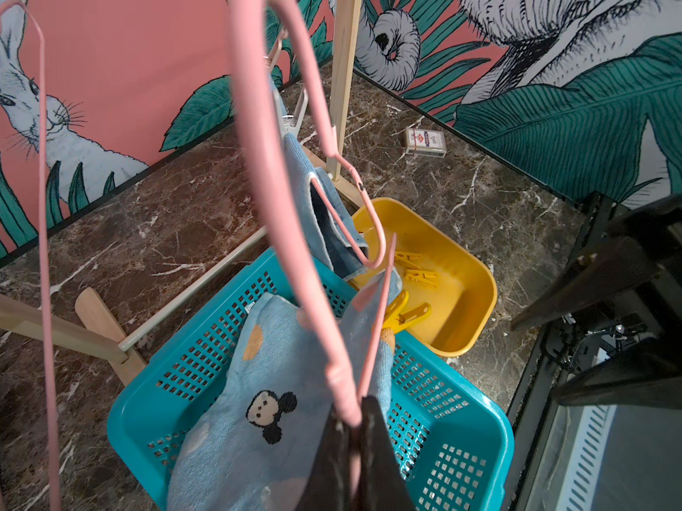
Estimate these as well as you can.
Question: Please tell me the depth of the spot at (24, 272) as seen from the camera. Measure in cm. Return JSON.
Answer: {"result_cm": 44.4}

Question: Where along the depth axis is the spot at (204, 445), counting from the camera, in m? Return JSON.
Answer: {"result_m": 0.306}

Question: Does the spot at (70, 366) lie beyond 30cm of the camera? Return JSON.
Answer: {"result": true}

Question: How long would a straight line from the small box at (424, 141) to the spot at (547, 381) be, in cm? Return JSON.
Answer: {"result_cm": 47.2}

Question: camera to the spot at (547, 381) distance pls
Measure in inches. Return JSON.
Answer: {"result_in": 17.0}

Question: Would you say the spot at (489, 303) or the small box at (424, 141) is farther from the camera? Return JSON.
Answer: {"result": "small box at (424, 141)"}

